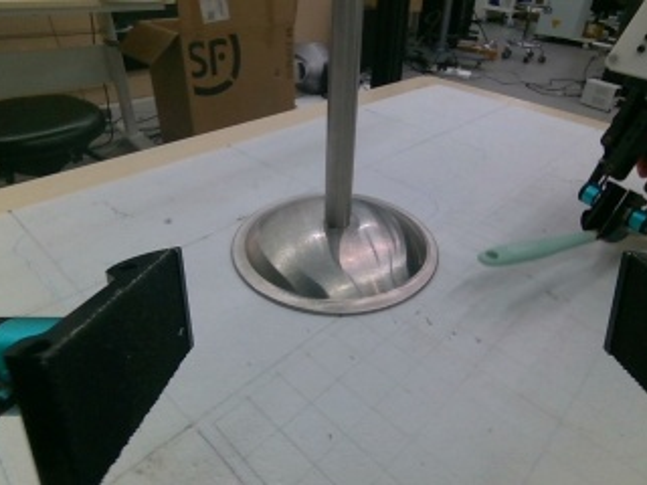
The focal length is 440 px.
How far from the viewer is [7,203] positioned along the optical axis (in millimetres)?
368

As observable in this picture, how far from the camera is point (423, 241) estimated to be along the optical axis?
12.86 inches

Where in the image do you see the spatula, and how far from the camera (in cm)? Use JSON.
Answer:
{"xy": [534, 247], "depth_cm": 29.8}

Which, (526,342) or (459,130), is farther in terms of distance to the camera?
(459,130)

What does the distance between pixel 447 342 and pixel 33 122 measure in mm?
1158

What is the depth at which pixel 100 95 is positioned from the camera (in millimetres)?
2037

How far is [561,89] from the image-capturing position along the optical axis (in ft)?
10.456

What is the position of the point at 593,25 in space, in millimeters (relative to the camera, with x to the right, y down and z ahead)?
(2481, -2000, 3839)

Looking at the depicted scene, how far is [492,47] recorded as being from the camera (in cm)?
368.2

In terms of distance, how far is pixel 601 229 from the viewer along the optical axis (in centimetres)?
31.5

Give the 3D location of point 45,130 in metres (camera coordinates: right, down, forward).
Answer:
(-0.624, -0.253, 1.029)

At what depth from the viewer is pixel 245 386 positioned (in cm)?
22.4

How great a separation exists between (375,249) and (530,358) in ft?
0.406

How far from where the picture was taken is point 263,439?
20.0 cm

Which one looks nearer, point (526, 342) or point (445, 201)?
point (526, 342)

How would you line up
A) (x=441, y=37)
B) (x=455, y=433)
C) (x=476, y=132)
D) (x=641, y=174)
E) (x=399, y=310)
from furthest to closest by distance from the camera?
(x=441, y=37), (x=476, y=132), (x=641, y=174), (x=399, y=310), (x=455, y=433)

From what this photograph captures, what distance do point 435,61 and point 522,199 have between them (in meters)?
3.437

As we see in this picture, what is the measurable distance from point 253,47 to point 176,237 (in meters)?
1.590
